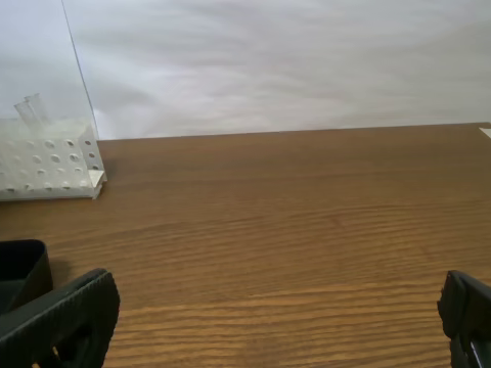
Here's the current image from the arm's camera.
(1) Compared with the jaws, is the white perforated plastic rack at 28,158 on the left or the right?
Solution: left
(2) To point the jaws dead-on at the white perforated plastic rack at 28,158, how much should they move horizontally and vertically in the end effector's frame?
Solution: 31 cm to the left; 9 cm down
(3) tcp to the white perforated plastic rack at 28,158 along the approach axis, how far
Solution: approximately 30 cm
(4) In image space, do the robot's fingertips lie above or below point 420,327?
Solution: above
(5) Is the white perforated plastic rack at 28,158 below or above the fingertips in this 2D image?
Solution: above
